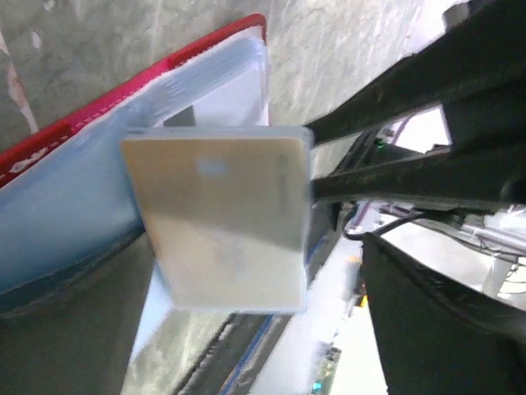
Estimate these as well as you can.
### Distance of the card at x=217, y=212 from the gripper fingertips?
Approx. 0.025 metres

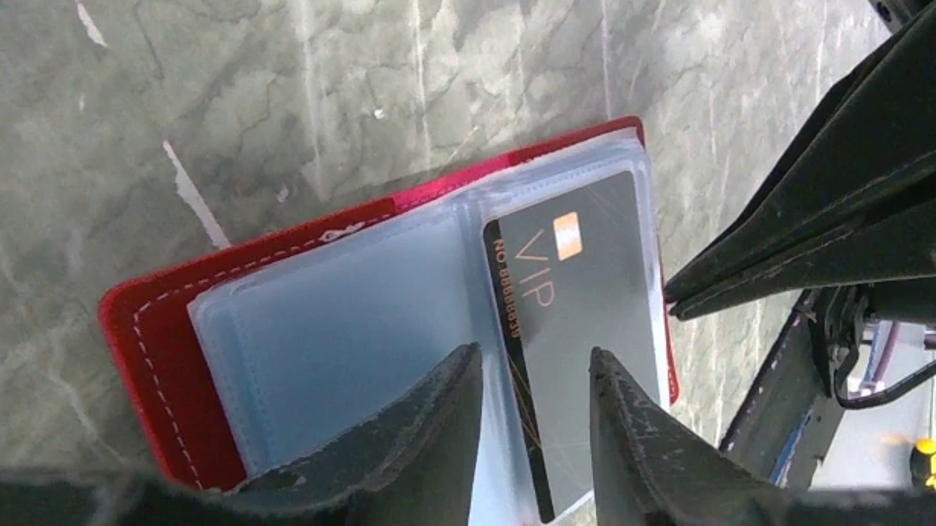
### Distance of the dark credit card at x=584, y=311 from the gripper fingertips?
Approx. 0.030 metres

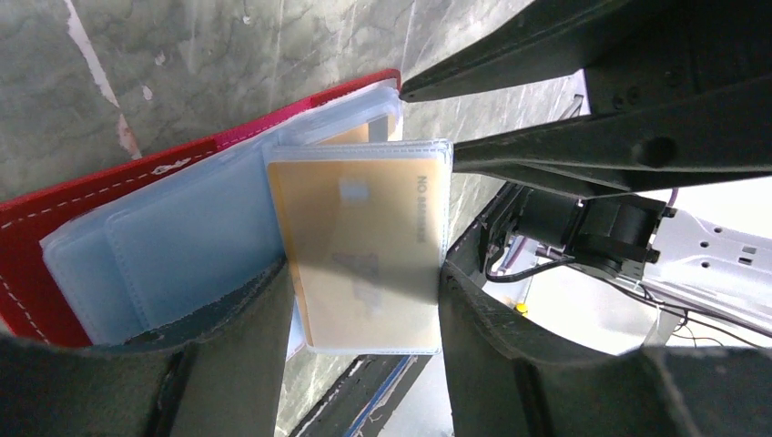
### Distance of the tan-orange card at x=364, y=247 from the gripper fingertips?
Approx. 0.019 metres

